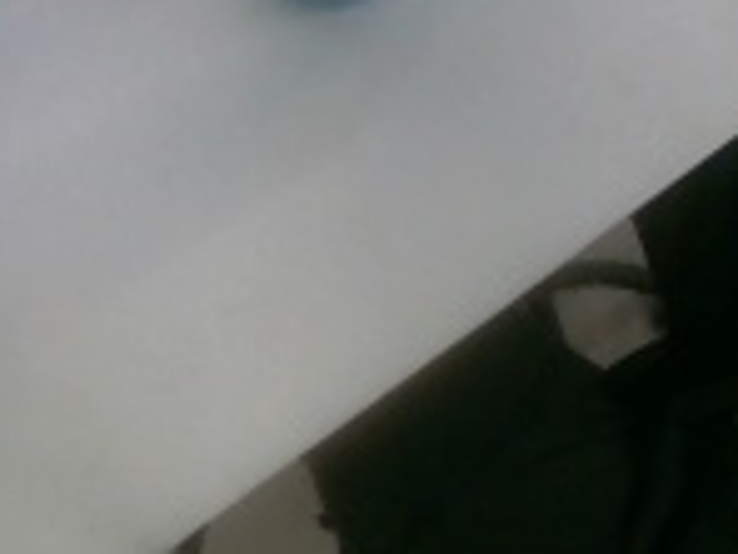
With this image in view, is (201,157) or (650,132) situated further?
(650,132)

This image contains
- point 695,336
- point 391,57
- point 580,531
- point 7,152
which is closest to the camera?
point 7,152

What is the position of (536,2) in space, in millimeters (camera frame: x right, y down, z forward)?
(59, -101, 416)

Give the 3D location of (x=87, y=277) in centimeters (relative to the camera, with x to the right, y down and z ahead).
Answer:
(-10.4, 0.1, 39.3)

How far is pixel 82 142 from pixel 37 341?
0.251 ft

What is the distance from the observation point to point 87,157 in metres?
0.39

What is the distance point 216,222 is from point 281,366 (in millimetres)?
60

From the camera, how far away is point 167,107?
390mm

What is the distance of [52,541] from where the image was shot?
405mm

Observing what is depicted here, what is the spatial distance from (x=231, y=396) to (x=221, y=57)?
127 millimetres

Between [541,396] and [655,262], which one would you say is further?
[655,262]

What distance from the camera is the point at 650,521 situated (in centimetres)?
56.3

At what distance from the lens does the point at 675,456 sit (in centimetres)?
57.7

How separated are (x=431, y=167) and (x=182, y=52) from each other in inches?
4.01

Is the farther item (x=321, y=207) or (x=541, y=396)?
(x=541, y=396)

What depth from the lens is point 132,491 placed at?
0.41 meters

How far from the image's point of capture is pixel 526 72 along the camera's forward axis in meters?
0.42

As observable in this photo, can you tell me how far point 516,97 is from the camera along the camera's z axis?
1.378 feet

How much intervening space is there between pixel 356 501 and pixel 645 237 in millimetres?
221

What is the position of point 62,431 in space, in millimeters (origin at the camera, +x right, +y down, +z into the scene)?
(-115, 59, 400)

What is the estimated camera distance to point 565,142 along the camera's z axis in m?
0.43

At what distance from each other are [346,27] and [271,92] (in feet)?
0.12

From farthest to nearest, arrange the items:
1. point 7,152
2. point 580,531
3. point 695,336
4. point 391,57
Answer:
point 695,336 > point 580,531 > point 391,57 > point 7,152
